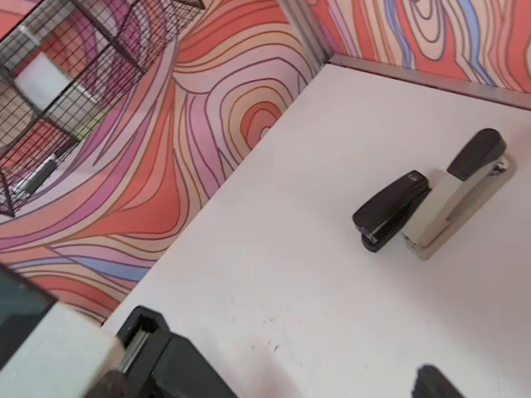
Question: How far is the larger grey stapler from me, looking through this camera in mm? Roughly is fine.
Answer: Depth: 439 mm.

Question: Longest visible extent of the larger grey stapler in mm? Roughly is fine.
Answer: About 147 mm, I think.

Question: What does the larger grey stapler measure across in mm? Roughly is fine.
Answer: I'd estimate 58 mm.

